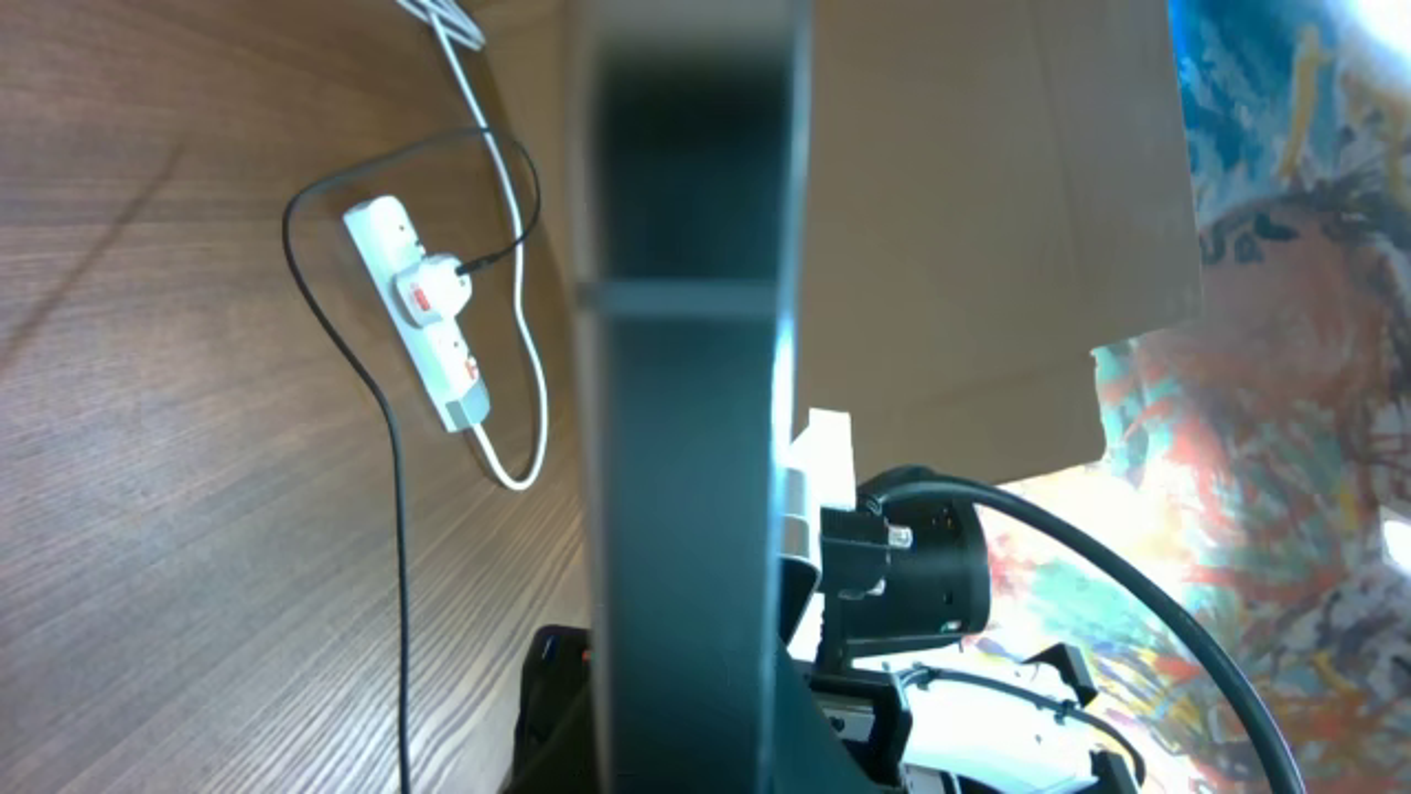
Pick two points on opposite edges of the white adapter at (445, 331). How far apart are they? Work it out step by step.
Physical size: about 20.6 cm
Endpoints: (379, 196), (486, 414)
Size in pixels = sqrt((486 - 379)^2 + (414 - 196)^2) = 243 px
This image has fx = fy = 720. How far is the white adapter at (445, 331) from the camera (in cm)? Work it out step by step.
Depth = focal length * physical size / size in pixels = 720 * 20.6 / 243 = 61.0 cm
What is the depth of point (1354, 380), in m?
2.291
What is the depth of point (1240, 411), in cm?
237.1
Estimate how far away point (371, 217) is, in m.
0.560
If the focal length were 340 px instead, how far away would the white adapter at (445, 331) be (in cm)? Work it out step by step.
Depth = focal length * physical size / size in pixels = 340 * 20.6 / 243 = 28.8 cm
